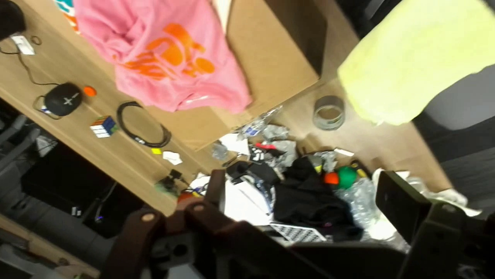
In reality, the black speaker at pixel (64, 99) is 0.120 meters wide.
